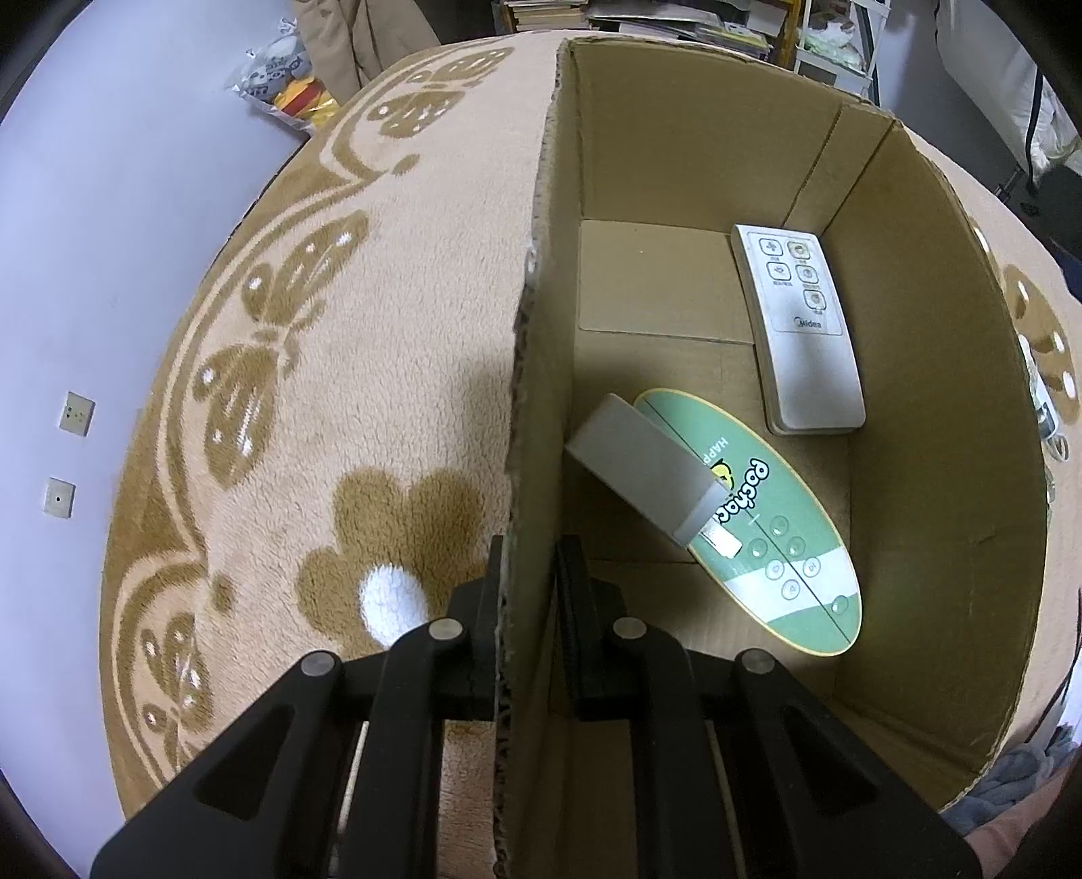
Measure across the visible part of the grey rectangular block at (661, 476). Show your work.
True size ≈ 5.0 cm
Edge pixels: (589, 417), (711, 517)
Size in pixels = √((711 − 589)² + (517 − 417)²) = 158 px
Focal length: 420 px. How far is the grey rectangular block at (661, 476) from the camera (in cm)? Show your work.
Depth = focal length × true size ÷ size in pixels = 420 × 5.0 ÷ 158 = 13.3 cm
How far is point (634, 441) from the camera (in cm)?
12.4
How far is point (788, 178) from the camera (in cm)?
13.7
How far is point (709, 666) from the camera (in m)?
0.069
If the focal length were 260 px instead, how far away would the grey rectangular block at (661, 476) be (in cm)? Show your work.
Depth = focal length × true size ÷ size in pixels = 260 × 5.0 ÷ 158 = 8.2 cm
